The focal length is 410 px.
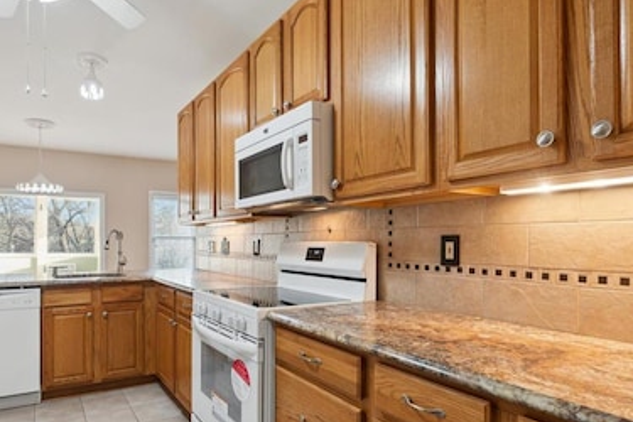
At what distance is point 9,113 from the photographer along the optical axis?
3910 millimetres

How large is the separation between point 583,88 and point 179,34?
232 centimetres

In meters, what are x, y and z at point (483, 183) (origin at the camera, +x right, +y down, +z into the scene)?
(0.46, -0.07, 1.26)

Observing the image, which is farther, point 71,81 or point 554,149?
point 71,81

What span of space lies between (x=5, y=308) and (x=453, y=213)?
9.01 feet

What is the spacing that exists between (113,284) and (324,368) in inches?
87.4

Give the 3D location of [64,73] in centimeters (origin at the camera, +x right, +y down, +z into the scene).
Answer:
(-201, -108, 305)

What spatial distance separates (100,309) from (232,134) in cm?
164

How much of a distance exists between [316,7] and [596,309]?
152cm

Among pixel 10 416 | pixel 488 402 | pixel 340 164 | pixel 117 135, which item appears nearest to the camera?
pixel 488 402

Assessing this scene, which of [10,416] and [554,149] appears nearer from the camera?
[554,149]

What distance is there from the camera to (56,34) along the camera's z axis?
2.49m

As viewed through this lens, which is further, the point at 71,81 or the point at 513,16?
the point at 71,81

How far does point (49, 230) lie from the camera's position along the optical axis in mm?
5364

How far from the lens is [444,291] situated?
1637 millimetres

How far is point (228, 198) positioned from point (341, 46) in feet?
3.85

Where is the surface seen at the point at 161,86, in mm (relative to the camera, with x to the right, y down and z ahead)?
(-1370, -1063, 3448)

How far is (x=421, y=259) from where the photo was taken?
1.74 m

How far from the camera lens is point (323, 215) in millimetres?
2314

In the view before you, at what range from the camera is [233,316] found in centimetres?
162

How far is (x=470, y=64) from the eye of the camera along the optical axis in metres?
1.26

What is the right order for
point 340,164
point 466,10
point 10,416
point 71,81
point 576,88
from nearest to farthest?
1. point 576,88
2. point 466,10
3. point 340,164
4. point 10,416
5. point 71,81

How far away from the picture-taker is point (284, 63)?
6.73 feet
